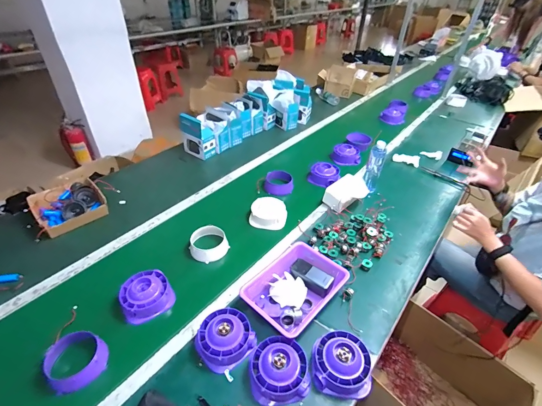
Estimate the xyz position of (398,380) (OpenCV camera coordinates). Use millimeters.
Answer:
(564, 790, 1308)

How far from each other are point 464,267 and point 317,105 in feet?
4.740

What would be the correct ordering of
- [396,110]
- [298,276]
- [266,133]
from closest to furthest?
[298,276], [266,133], [396,110]

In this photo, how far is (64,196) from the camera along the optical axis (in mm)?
1096

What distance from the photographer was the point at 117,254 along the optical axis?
0.961m

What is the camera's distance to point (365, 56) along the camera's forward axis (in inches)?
90.57

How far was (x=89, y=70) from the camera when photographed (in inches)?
84.44

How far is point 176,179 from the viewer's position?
4.016 ft

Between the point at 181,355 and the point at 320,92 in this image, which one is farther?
the point at 320,92

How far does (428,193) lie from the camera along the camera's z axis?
1.279 metres

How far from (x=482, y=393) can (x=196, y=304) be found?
3.653 ft

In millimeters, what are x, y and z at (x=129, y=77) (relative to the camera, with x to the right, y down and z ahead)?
(-1102, -980, 2295)

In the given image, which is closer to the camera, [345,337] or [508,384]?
[345,337]

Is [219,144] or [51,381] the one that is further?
[219,144]

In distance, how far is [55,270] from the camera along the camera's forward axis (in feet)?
3.051

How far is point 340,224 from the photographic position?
1.061 m

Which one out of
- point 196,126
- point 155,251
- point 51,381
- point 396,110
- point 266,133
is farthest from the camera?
point 396,110

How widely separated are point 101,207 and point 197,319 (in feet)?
1.890

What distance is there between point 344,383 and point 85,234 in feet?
3.109

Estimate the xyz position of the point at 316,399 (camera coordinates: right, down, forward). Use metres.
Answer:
(0.101, 0.436, 0.652)

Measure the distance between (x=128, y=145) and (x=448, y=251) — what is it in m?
2.364

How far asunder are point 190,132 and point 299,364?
1.075 metres

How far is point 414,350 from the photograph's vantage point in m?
1.305
